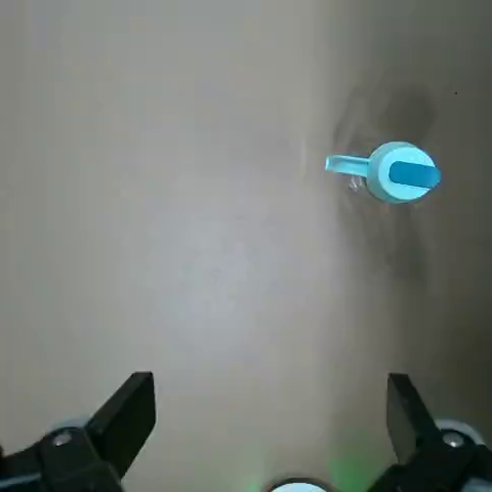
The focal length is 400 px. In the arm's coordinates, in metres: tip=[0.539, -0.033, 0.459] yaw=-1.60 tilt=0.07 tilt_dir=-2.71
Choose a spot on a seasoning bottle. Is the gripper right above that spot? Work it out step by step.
Seasoning bottle: pixel (397, 174)
Spot straight below the gripper: (285, 227)
Error right in the image ≈ 0.116 m
Error up in the image ≈ 0.080 m
Image right, in the arm's axes = (cos(yaw), sin(yaw)) = (cos(-1.60), sin(-1.60)) = (-0.029, -1.000)
Image up, in the arm's axes = (-sin(yaw), cos(yaw)) = (1.000, -0.029)
Move = error right · image right + error up · image up = 0.116 · (-0.029, -1.000) + 0.080 · (1.000, -0.029) = (0.077, -0.118) m
Target = tip + move = (0.539, -0.033) + (0.077, -0.118) = (0.616, -0.151) m
Distance to move = √(0.077² + (-0.118)²) = 0.141 m
Lined up (within 0.02 m)? 0.141 ≥ 0.02, so no
